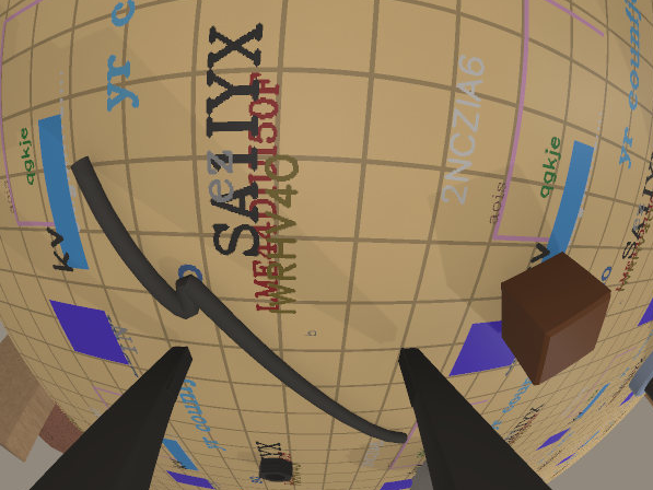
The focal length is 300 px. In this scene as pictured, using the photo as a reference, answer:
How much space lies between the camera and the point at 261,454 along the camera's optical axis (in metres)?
0.141

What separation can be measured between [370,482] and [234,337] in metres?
0.189

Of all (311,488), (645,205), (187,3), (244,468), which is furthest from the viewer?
(311,488)

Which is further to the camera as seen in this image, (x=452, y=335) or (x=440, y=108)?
(x=452, y=335)

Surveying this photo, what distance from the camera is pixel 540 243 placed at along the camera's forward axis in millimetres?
86

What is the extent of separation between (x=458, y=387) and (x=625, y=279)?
112mm

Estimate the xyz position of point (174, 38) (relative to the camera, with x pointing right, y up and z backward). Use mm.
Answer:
(-39, 51, -54)

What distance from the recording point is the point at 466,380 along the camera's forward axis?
0.117m

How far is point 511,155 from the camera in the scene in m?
0.072

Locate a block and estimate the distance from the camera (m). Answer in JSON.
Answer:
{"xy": [552, 315], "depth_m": 0.069}

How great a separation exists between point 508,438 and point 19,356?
1.753 meters

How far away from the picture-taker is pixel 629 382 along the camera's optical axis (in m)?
0.180

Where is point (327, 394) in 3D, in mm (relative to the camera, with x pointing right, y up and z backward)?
(0, -63, -113)

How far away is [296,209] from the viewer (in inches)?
3.03

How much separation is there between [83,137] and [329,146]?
7.4 cm

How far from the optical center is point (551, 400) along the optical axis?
14.6cm

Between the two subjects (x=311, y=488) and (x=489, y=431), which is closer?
(x=489, y=431)

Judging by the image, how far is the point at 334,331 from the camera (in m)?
0.097

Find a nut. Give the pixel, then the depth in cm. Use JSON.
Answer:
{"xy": [276, 467], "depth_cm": 13.7}
